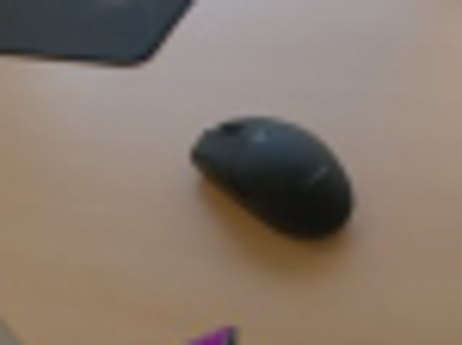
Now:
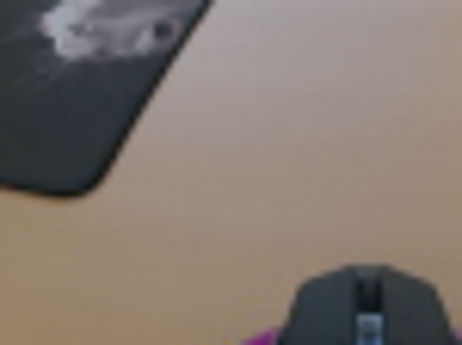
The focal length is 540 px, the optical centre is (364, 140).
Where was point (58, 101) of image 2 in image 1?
[117, 19]
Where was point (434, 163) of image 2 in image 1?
[351, 55]
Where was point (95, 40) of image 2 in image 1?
out of view
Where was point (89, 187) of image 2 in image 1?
[143, 60]
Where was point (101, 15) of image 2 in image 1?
out of view
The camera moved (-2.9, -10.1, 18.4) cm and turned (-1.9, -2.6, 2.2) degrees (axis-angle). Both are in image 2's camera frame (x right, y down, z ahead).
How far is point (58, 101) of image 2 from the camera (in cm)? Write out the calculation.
In image 1: (117, 19)
Lens distortion: too large to triangulate
Estimated depth ≈ 30.4 cm
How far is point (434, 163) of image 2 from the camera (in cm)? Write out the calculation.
In image 1: (351, 55)
Lens distortion: small
Corrected for the turn = (351, 55) rotated by (1.9, 2.6, -2.2) degrees = (372, 37)
Parallax in y = 37 − 163 = -126 px
Pixels from centre = 37 − 140 = -103 px
Depth = (focal length × move down − pixels from centre × move ahead) ÷ parallax = (540 × (-10.1) − (-103) × 18.4) ÷ (-126) = (-5454 − (-1895.2)) ÷ (-126) = -3558.8 ÷ (-126) = 28.2 cm
